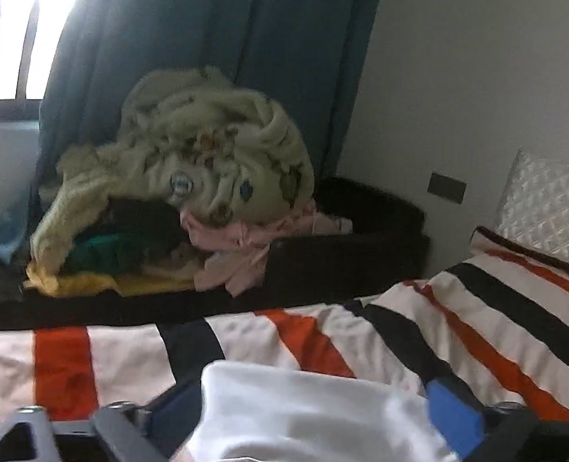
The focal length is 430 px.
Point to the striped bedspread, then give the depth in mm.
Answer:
(513, 334), 904 mm

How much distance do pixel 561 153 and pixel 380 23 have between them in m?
1.19

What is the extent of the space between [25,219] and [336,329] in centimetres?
125.9

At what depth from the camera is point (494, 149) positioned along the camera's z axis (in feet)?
5.06

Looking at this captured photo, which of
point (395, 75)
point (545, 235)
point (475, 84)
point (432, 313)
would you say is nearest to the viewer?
point (432, 313)

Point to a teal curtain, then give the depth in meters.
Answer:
[227,27], 1.784 meters

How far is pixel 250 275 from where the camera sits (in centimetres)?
141.6

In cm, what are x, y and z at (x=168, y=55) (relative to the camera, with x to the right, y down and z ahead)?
(-50.2, -75.9, 167.3)

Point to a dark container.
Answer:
(341, 249)

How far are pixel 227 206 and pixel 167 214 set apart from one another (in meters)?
0.21

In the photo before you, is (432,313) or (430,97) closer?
(432,313)

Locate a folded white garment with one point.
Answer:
(313, 426)

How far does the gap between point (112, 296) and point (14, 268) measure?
407 millimetres

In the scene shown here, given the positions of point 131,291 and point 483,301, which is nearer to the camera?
point 483,301

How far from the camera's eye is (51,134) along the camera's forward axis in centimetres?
144.9

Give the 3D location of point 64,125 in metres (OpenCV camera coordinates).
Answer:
(-0.867, -0.433, 1.482)

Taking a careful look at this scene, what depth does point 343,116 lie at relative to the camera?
7.195 feet

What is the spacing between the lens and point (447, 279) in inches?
44.12

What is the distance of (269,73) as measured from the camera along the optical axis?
1.96 metres

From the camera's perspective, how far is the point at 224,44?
70.98 inches

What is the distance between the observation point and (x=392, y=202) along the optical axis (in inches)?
75.96
